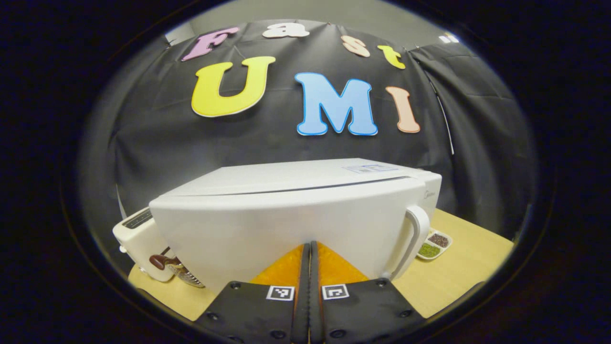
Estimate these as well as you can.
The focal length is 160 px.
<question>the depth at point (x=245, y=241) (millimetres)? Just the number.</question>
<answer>132</answer>
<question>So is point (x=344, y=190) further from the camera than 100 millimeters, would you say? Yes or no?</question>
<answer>Yes.</answer>
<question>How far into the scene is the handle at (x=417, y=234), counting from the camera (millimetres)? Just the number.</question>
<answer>134</answer>
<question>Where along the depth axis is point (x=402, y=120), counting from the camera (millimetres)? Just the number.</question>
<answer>640</answer>
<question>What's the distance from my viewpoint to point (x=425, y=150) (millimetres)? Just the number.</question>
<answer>667</answer>
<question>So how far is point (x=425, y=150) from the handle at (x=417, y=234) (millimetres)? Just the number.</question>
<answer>798</answer>
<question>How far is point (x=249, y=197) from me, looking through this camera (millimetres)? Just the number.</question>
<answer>136</answer>
